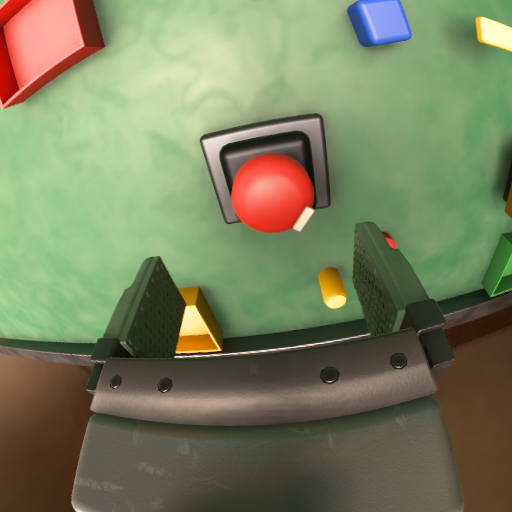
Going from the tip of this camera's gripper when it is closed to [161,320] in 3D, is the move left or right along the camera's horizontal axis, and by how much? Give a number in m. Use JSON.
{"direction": "left", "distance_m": 0.046}

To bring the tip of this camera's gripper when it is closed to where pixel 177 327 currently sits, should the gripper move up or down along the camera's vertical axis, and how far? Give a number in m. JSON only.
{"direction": "down", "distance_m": 0.031}

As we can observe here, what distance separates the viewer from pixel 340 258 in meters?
0.244

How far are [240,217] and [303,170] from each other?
0.149ft

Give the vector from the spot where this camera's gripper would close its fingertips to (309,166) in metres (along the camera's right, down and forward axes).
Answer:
(0.032, -0.064, 0.027)

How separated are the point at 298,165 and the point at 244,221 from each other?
4.5 centimetres

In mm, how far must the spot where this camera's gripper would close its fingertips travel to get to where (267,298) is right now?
153

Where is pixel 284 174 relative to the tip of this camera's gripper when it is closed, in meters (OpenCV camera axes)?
(0.013, -0.049, 0.001)

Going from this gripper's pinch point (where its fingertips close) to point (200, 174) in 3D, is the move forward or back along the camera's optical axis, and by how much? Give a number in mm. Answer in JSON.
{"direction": "forward", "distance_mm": 60}

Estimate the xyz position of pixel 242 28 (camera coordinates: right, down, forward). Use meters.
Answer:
(-0.009, -0.146, 0.124)

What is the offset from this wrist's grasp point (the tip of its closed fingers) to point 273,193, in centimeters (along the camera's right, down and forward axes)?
(0.7, -4.0, 0.6)

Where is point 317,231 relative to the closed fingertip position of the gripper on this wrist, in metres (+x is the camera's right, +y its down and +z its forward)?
(0.051, -0.028, 0.093)

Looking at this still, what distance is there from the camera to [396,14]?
0.092 metres

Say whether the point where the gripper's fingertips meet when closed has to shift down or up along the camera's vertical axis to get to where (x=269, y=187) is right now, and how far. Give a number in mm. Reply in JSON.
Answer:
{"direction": "up", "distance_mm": 43}

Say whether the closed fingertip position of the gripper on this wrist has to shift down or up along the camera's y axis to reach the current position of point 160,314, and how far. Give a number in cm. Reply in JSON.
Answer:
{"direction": "down", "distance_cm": 2.1}

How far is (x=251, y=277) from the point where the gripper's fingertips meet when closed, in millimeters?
129

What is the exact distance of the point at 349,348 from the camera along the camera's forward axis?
0.200ft

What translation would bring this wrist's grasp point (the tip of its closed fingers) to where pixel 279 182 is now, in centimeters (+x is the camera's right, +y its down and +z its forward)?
(1.0, -4.5, 0.2)

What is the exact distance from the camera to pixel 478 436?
1204 mm

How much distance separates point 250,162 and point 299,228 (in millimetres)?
47
